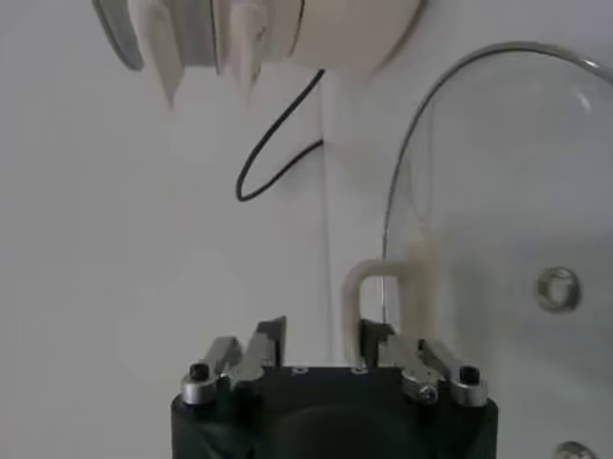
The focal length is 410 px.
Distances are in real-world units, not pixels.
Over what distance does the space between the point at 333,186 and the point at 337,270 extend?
11.1 centimetres

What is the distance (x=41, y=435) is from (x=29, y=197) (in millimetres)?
303

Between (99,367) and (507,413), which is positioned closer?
(507,413)

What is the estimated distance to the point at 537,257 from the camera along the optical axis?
190 mm

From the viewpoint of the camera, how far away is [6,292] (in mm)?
513

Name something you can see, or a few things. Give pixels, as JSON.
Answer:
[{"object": "black cord", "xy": [266, 135]}]

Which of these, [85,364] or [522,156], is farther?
[85,364]

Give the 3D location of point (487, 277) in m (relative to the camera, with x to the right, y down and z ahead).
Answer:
(0.100, 0.027, 0.228)

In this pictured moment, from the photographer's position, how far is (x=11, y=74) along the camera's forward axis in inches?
21.12

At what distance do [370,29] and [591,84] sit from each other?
0.18 meters

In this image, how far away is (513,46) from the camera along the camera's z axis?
20.9 centimetres

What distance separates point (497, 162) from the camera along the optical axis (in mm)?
216

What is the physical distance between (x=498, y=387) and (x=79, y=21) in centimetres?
65.3

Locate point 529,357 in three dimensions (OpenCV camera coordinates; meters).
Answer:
(0.107, 0.061, 0.197)

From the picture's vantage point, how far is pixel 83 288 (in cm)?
52.9

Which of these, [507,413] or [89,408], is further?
[89,408]

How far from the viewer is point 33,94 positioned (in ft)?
1.77

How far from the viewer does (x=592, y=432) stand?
16.4 cm
